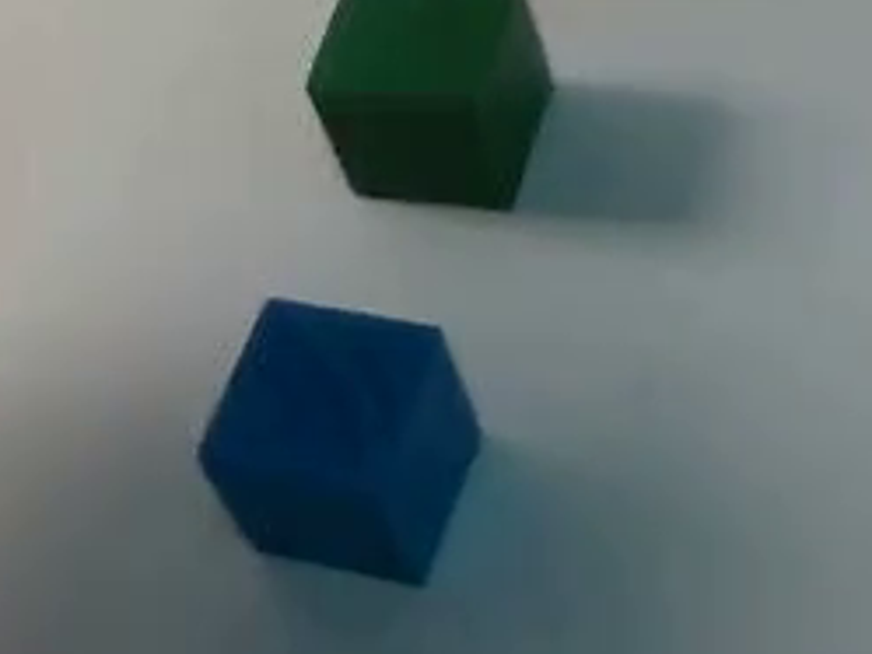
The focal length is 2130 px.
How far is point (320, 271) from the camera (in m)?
0.607
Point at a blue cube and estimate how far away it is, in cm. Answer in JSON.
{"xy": [344, 435], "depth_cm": 51.3}
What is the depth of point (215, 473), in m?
0.525
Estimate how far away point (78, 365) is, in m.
0.611
